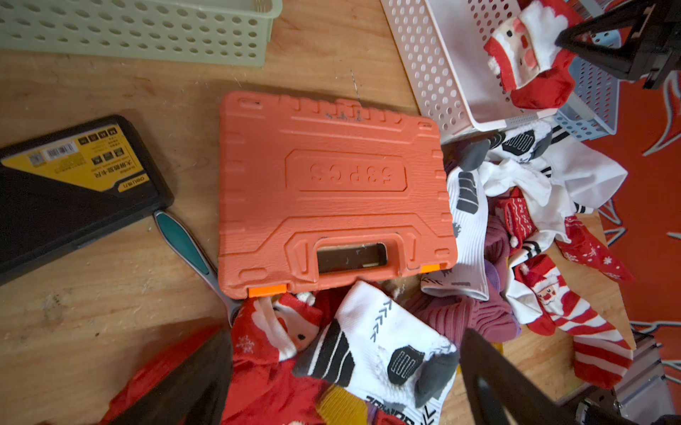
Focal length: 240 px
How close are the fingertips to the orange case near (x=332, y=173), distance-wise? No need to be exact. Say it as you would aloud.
Eighteen centimetres.
